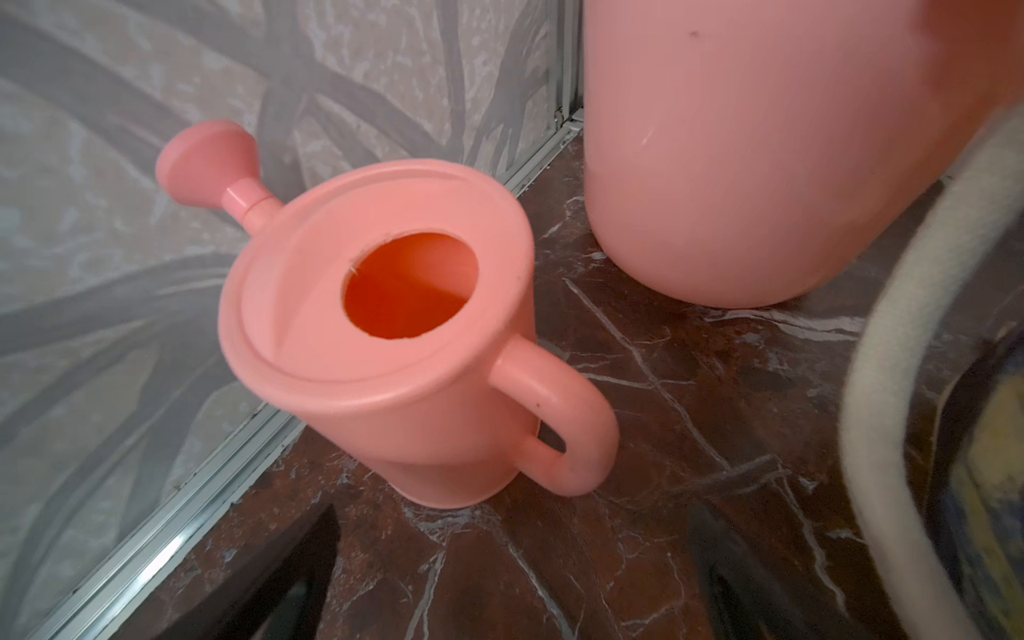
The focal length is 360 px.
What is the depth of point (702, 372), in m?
0.20
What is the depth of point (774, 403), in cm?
19.0
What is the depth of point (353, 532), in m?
0.17
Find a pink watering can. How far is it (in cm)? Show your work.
Position in the image: (439, 396)
Edges: (238, 377), (533, 245)
Span in pixels = sqrt((533 - 238)^2 + (377 - 245)^2) = 323 px
Actual span: about 8.5 cm
Depth = focal length * actual span / span in pixels = 360 * 8.5 / 323 = 9.5 cm
